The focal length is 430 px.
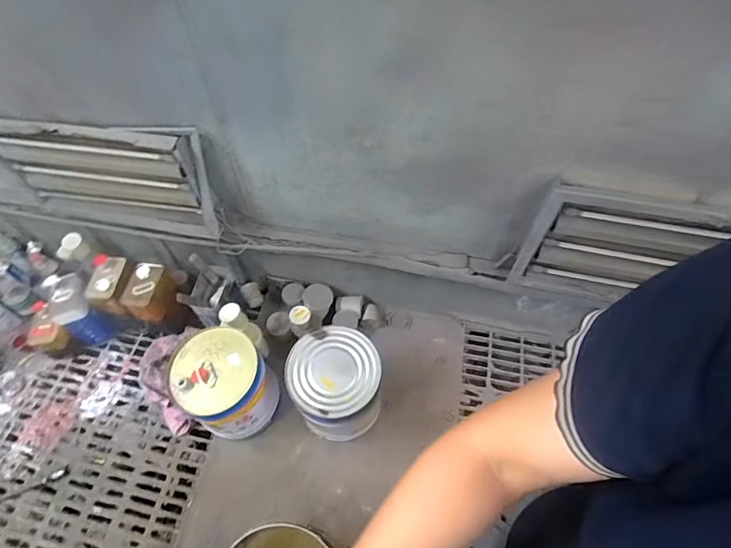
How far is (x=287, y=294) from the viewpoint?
1.82 m

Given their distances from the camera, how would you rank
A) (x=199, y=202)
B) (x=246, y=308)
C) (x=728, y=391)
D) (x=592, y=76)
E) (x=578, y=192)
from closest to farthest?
1. (x=728, y=391)
2. (x=592, y=76)
3. (x=578, y=192)
4. (x=199, y=202)
5. (x=246, y=308)

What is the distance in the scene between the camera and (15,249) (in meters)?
2.00

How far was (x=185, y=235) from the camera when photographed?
1597mm

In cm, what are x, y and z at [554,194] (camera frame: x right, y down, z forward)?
(44.9, -18.9, 104.7)

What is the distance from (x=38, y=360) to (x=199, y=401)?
1082 mm

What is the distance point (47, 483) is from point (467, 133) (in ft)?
6.12

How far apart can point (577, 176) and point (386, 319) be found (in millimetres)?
1006

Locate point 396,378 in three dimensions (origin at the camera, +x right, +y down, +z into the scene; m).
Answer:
(0.121, 0.424, 1.734)

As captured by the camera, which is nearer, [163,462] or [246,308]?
[163,462]

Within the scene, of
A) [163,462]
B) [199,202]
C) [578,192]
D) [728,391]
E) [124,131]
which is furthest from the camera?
[163,462]

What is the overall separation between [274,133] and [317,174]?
0.18 metres

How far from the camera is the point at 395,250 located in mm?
1495

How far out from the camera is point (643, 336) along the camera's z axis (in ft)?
1.06

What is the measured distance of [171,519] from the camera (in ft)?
4.84

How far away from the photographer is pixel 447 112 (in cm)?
101.6

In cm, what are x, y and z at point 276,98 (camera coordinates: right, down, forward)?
(-22.5, -44.2, 106.8)

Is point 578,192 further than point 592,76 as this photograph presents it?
Yes

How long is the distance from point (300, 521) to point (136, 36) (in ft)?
5.21

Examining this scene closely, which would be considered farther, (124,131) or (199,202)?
(199,202)

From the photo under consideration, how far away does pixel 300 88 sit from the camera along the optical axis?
1.03m

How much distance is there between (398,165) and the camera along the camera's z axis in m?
1.20

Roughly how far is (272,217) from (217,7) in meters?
0.70
